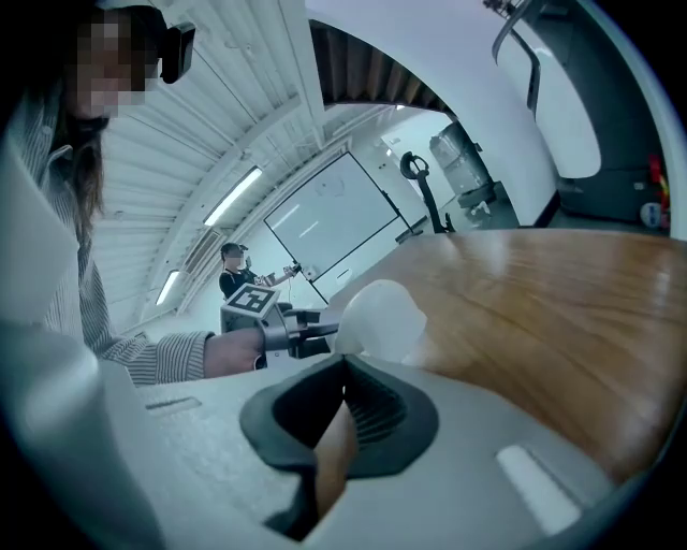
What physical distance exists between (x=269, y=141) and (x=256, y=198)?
4.373 feet

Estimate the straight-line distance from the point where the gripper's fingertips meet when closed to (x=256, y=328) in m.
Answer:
0.132

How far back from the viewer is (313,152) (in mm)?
2757

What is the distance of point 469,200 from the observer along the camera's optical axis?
166.5 centimetres

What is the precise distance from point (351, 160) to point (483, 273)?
1755mm

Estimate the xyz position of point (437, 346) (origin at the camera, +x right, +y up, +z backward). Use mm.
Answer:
(136, -106, -207)

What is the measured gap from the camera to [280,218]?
1620 mm

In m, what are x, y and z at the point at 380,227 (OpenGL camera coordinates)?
(0.372, 0.483, -1.629)

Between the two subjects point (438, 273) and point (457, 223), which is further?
point (457, 223)

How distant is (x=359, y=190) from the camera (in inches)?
61.85

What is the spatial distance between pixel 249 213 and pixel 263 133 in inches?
80.91

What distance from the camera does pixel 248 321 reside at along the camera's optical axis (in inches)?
7.28

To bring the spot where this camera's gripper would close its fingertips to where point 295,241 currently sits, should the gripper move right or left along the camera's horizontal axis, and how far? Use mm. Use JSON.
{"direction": "left", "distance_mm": 512}

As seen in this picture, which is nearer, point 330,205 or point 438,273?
point 438,273

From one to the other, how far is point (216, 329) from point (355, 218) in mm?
4398

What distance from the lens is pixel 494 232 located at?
1.027 feet

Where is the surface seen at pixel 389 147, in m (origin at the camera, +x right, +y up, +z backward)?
(0.945, 2.686, -2.887)

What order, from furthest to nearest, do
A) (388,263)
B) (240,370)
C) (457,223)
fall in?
(457,223)
(388,263)
(240,370)

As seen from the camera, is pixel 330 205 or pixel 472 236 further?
pixel 330 205

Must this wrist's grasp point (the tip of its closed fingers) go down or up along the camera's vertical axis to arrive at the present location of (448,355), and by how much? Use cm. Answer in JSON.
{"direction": "down", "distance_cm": 5.6}

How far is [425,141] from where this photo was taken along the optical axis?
2804 mm

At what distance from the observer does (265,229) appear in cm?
316.2

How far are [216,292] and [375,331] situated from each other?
4442 millimetres

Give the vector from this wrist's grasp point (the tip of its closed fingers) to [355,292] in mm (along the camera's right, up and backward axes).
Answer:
(56, -31, -601)

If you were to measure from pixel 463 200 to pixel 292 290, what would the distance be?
3.405 meters

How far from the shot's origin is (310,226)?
5.357 ft

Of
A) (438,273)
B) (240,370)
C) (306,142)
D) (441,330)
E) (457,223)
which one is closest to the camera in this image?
(240,370)
